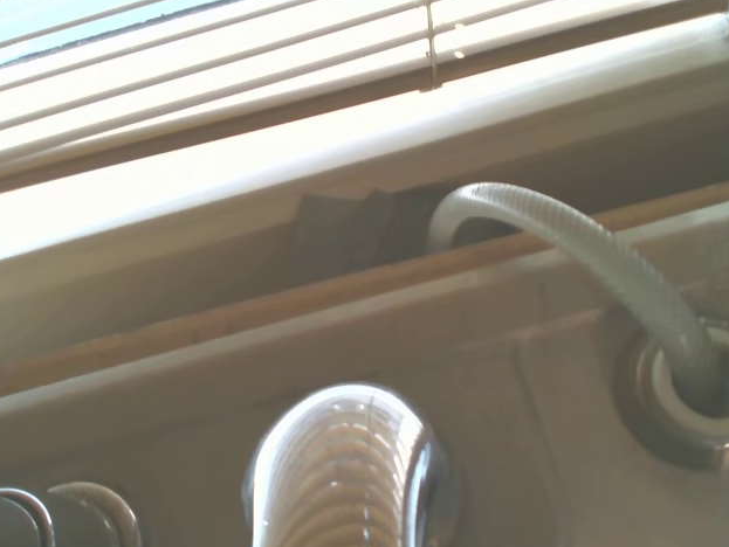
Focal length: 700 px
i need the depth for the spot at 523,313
The spot at 523,313 appears at a camera distance of 231mm.

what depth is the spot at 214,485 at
Measured from the camera, the spot at 214,485 is 227mm away.

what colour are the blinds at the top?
white or cream

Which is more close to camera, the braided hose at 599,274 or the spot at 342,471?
Measured from the camera, the closer of the braided hose at 599,274 and the spot at 342,471 is the spot at 342,471.

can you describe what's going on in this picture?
it's a tilted, slightly blurry close-up of what looks like a sink by a bright window with slatted blinds. a pale ribbed hose curves into a round opening on the right, and a shiny rounded chrome fitting sticks up at the bottom. there's a window ledge behind it, with something greyish in the shadow below.

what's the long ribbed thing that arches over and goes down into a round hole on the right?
a flexible hose

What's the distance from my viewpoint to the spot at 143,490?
The distance from the camera to the spot at 143,490 is 229mm.

